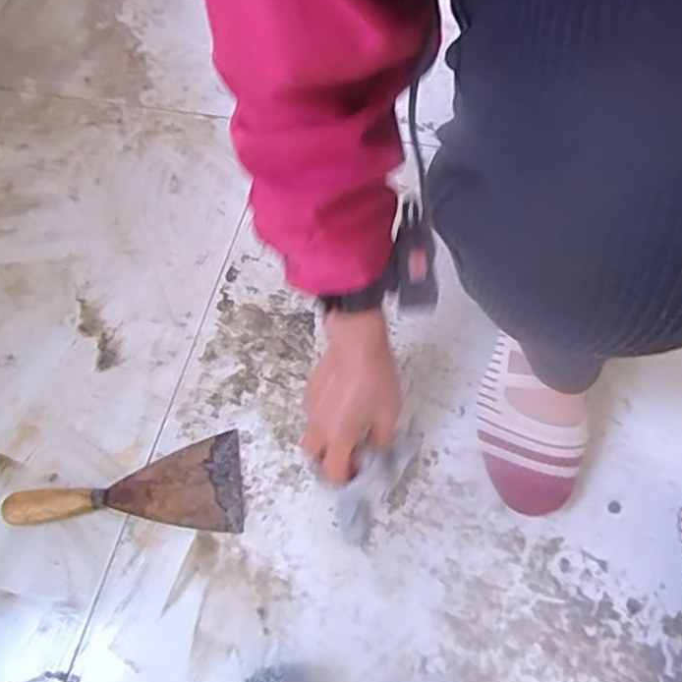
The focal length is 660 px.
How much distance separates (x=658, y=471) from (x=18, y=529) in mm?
557

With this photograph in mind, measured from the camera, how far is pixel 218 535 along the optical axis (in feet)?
1.843

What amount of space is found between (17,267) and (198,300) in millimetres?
203

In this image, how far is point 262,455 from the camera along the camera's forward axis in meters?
0.589

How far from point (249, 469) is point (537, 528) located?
25.0 cm

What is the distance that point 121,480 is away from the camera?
589mm

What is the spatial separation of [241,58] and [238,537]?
0.388 meters

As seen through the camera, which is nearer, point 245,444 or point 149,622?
point 149,622

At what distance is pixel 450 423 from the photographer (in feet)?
1.934

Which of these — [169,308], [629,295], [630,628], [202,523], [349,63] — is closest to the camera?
[629,295]

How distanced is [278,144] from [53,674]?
0.448 m

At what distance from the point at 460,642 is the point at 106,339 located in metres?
0.424

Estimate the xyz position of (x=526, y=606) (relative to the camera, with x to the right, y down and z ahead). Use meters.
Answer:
(0.146, 0.209, 0.522)

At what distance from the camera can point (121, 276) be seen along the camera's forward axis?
0.678 m

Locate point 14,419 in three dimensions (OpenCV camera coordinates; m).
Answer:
(-0.311, 0.074, 0.626)

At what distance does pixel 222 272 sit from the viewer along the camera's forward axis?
0.675 metres

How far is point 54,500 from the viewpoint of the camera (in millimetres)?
567

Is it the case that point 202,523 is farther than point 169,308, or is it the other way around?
point 169,308

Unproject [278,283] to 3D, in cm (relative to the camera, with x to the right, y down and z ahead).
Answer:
(-6.3, -5.8, 66.3)

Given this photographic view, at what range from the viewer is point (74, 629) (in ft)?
1.774

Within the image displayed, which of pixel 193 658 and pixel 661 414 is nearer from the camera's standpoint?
pixel 193 658

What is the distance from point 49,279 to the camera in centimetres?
69.1

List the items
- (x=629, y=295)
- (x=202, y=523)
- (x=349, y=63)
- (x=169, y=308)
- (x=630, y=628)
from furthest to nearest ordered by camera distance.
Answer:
(x=169, y=308) > (x=202, y=523) > (x=630, y=628) > (x=349, y=63) > (x=629, y=295)
